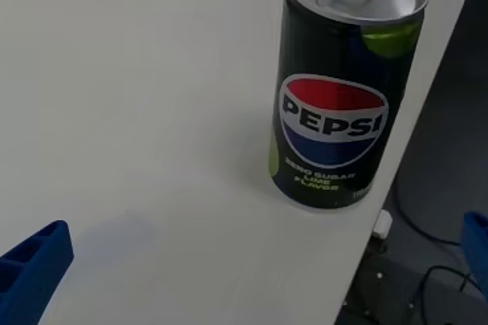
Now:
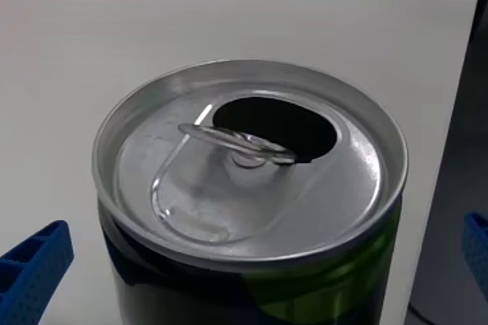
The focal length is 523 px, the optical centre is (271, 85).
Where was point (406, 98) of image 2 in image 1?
hidden
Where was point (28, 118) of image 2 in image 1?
[152, 0]
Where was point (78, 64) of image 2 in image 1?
out of view
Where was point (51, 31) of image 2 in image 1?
out of view
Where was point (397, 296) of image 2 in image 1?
[407, 118]
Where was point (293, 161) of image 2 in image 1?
out of view
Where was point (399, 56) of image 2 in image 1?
out of view
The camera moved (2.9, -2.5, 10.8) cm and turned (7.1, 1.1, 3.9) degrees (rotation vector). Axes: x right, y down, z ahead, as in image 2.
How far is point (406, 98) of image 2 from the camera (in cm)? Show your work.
Same point in image 1: hidden, so can't triangulate
Depth ≈ 28.5 cm
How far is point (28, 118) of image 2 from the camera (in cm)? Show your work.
Same point in image 1: (152, 0)
Lens distortion: small
With the camera's turn undone = (152, 0) rotated by (-7.1, -1.1, -3.9) degrees = (140, 74)
Disparity in x = 140 − 28 = 112 px
Pixels from centre = 140 − 271 = -131 px
Depth = (focal length × move right − pixels from centre × move ahead) ÷ disparity = (523 × 2.9 − (-131) × 10.8) ÷ 112 = (1516.7 − (-1414.8)) ÷ 112 = 2931.5 ÷ 112 = 26.2 cm
